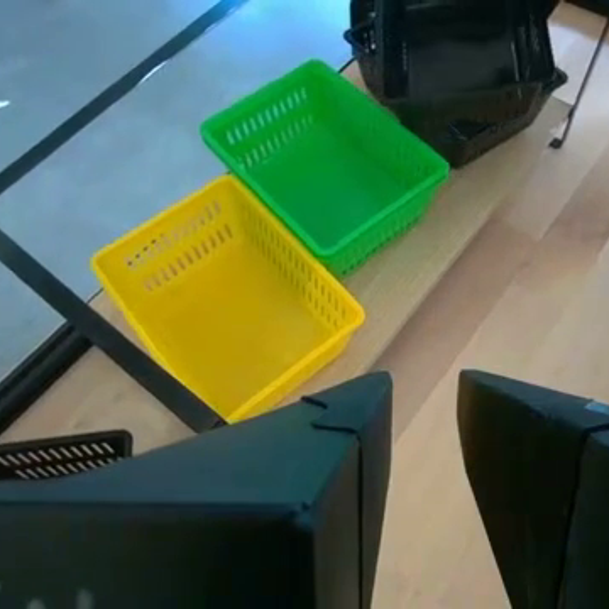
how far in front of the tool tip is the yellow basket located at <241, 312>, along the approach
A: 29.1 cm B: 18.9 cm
A
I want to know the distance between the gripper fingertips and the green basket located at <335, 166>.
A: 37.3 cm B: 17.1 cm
A
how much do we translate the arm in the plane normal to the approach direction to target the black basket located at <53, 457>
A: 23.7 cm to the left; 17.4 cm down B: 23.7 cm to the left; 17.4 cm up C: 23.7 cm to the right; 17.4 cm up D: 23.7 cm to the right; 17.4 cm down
A
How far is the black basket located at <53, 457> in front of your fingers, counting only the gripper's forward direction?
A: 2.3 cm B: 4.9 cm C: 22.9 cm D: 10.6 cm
C
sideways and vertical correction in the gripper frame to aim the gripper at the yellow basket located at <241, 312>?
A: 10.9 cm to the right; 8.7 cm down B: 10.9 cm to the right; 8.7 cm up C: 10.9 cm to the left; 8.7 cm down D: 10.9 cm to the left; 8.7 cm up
C
